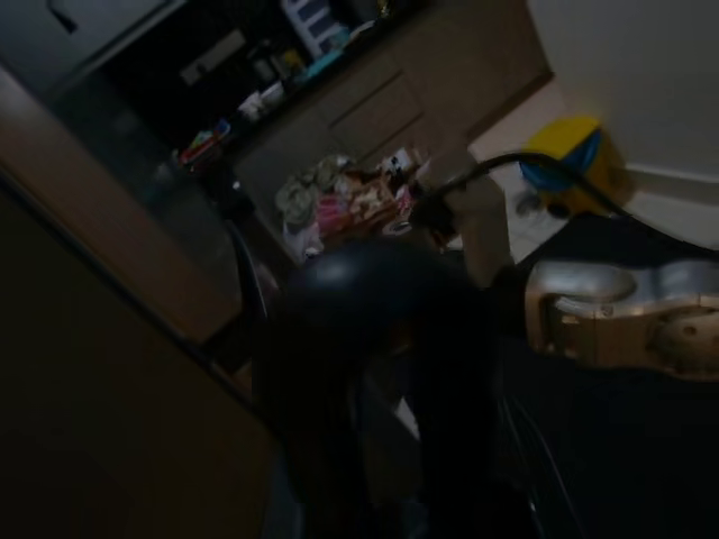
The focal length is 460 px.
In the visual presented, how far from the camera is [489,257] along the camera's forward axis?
304 millimetres

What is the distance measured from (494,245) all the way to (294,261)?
86.9 centimetres

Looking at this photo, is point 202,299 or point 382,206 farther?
point 382,206

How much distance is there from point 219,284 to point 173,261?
0.047 metres

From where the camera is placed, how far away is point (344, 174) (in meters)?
1.863

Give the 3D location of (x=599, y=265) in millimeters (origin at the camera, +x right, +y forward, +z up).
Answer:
(146, 281, 2)

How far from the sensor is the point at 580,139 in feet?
4.627

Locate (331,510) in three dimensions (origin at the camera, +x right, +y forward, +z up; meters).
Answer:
(-0.004, 0.064, -0.034)

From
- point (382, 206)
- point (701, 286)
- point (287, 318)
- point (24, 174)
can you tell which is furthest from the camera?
point (382, 206)

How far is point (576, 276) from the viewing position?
0.906 ft

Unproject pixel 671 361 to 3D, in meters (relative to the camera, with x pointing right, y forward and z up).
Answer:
(0.169, 0.249, -0.051)

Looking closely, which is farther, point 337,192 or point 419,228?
point 337,192

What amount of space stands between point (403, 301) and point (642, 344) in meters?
0.249

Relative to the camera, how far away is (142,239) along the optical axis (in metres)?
0.362

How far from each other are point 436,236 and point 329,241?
116.1cm

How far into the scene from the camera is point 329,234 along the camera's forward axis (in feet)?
4.729

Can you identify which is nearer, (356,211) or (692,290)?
(692,290)

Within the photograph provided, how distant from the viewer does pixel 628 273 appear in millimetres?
273

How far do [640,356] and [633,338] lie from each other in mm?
13

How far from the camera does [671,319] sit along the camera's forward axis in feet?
0.788

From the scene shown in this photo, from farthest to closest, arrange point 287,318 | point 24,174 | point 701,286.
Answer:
point 24,174 → point 701,286 → point 287,318

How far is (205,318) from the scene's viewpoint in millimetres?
387

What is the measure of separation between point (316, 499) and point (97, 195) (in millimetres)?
354
